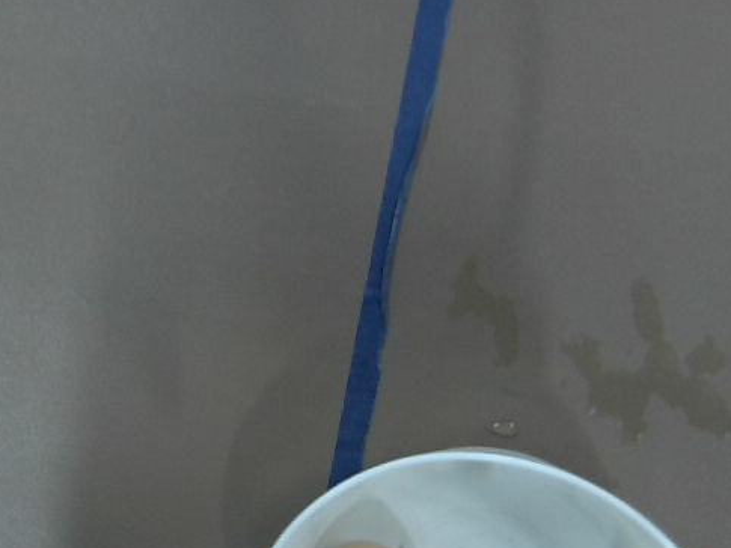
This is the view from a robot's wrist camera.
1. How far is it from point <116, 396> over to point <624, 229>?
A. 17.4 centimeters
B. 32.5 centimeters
A.
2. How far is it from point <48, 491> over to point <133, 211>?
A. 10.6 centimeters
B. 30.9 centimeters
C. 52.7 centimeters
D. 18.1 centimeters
A.
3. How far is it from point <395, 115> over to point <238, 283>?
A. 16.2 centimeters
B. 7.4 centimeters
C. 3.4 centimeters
B.
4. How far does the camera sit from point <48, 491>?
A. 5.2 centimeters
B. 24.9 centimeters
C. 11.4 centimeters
B.
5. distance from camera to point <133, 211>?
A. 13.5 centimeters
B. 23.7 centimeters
B.
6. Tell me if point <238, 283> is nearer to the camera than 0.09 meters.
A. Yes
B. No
B.
